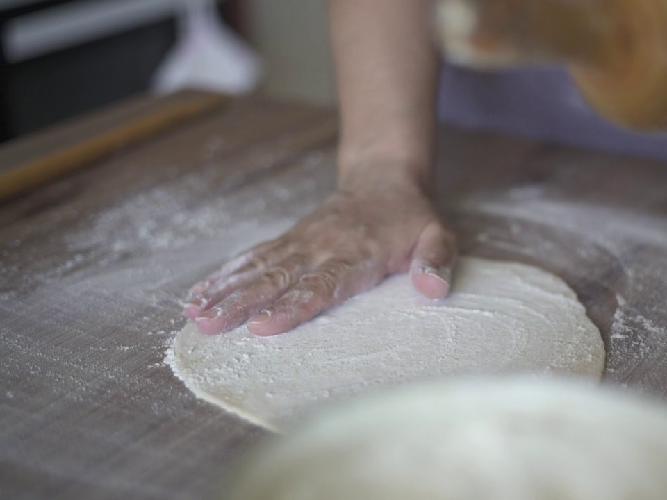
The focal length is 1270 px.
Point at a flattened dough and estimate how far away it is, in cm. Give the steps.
Position in the image: (394, 342)
Edge pixels: (177, 375), (586, 314)
Size in the image = √((586 - 177)² + (375 - 314)²) = 414 px
Physical size ≈ 20.6 cm
Depth = focal length · physical size / size in the image = 1270 · 20.6 / 414 = 63.2 cm
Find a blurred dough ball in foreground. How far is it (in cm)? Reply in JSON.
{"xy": [504, 448], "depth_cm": 55.3}
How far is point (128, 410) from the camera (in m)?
0.59
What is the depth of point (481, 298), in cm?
67.3
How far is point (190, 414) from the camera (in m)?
0.58
